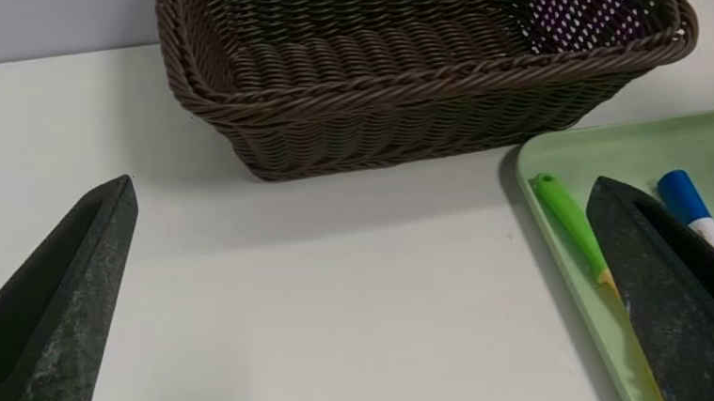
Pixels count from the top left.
> i need the depth for pixel <691, 346>
Use cm.
9.1 cm
> i need the depth for pixel <667, 348>
Use cm.
9.8 cm
> i need the depth for pixel <389, 295>
Use cm.
35.0 cm
> i need the depth for pixel <678, 397>
Use cm.
9.5 cm
